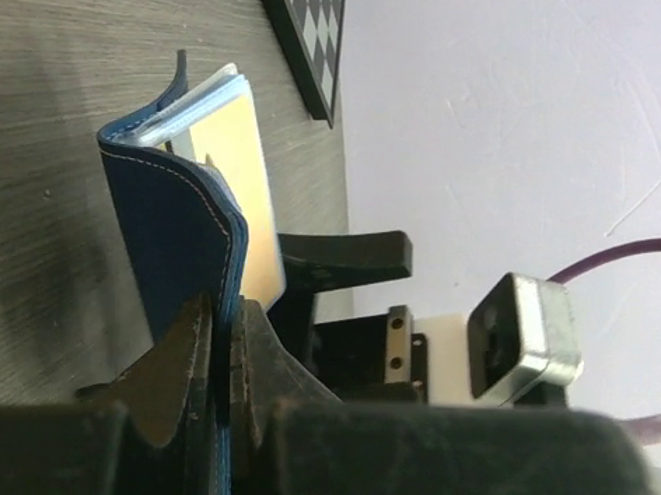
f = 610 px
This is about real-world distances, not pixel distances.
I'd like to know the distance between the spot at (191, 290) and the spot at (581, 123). That's roughly 708 mm.
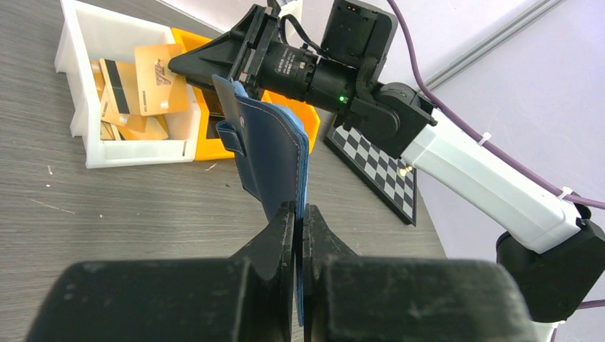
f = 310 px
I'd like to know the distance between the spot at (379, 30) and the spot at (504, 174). That's roughly 188 mm.
